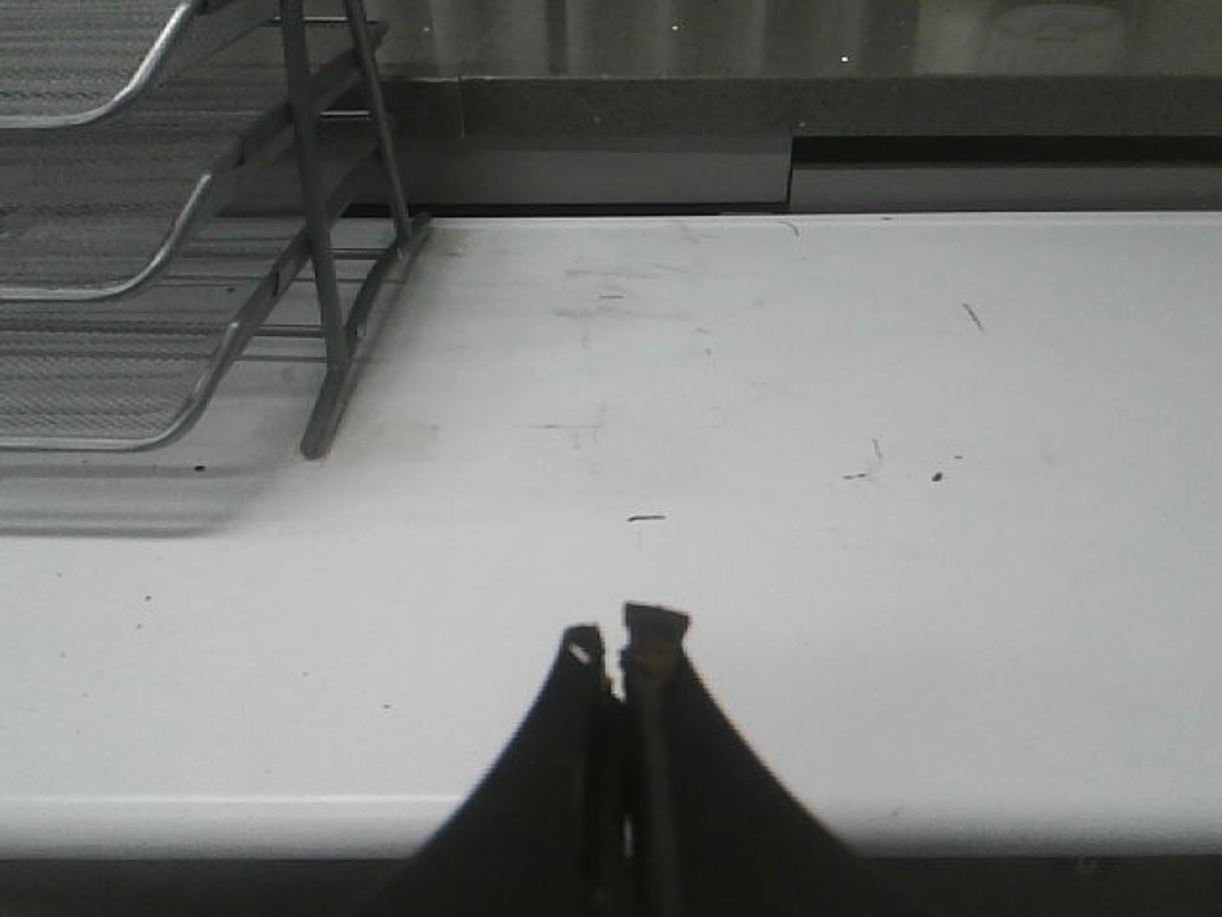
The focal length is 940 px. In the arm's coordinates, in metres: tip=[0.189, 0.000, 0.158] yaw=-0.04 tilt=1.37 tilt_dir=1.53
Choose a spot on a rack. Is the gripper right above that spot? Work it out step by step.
Rack: at (138, 281)
Going straight down, the gripper lands: below the picture
Gap right in the picture ≈ -0.170 m
Gap up in the picture ≈ 0.230 m
Picture right, in the arm's axes = (cos(yaw), sin(yaw)) = (cos(-0.04), sin(-0.04)) = (0.999, -0.040)
Picture up, in the arm's axes = (-sin(yaw), cos(yaw)) = (0.040, 0.999)
Move = gap right × picture right + gap up × picture up = -0.170 × (0.999, -0.040) + 0.230 × (0.040, 0.999) = (-0.161, 0.237) m
New position = tip + move = (0.189, 0.000) + (-0.161, 0.237) = (0.028, 0.237) m
Distance to move = √((-0.161)² + 0.237²) = 0.287 m
Lined up (within 0.02 m)? 0.287 ≥ 0.02, so no
